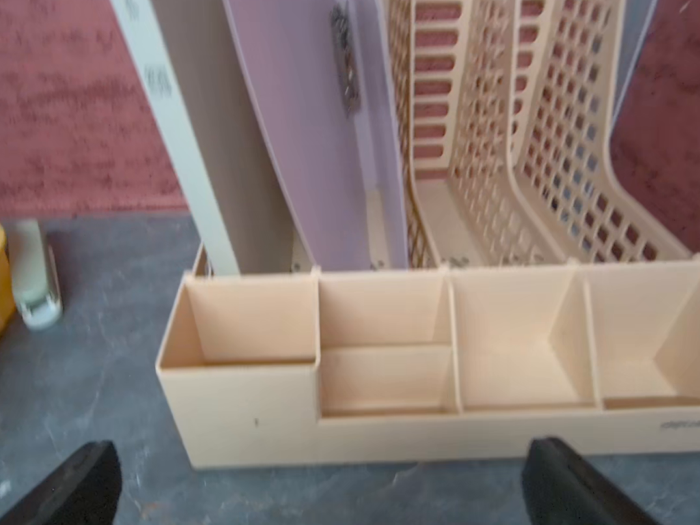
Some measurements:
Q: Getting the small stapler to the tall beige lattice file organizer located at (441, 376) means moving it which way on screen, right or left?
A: right
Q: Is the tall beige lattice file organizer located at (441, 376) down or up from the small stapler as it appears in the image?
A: down
